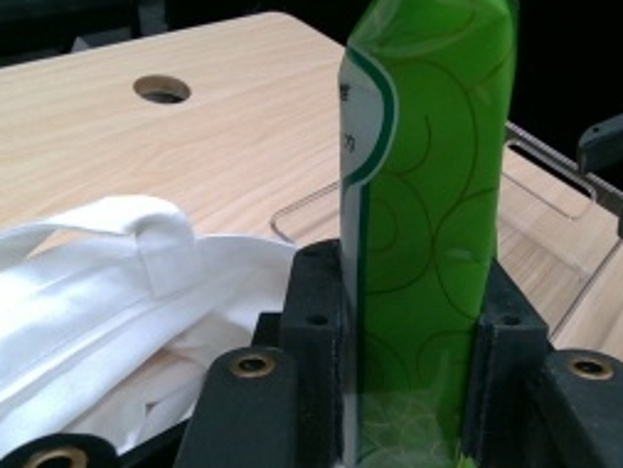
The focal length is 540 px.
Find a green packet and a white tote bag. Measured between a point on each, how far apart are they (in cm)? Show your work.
Green packet: pixel (432, 45), depth ≈ 6.7 cm
White tote bag: pixel (1, 341), depth ≈ 20.2 cm
Difference across the image ≈ 15.3 cm
Depth difference = 20.2 − 6.7 = 13.5 cm
Straight-line distance = √(difference across the image² + depth difference²) = √(15.3² + 13.5²) = 20.4 cm
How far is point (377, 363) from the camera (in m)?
0.087
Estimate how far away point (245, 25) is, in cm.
60.8
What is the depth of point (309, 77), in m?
0.565
